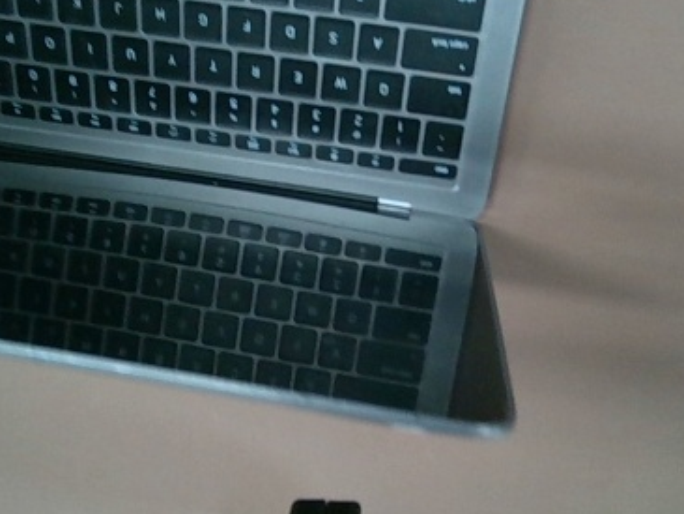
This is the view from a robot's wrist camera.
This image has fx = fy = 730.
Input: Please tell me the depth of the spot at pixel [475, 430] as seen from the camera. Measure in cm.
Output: The depth is 14.0 centimetres.
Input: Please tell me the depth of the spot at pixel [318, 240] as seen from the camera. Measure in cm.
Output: The depth is 31.5 centimetres.
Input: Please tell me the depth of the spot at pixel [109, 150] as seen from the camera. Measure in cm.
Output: The depth is 35.0 centimetres.
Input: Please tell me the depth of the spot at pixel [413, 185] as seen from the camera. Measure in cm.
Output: The depth is 33.2 centimetres.
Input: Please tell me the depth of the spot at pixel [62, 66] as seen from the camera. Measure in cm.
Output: The depth is 33.8 centimetres.
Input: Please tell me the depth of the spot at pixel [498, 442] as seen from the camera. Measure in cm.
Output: The depth is 39.2 centimetres.
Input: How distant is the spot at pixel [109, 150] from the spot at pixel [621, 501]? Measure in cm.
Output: Close to 33.1 centimetres.
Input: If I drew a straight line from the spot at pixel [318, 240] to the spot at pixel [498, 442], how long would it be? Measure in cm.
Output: Best guess: 16.5 centimetres.
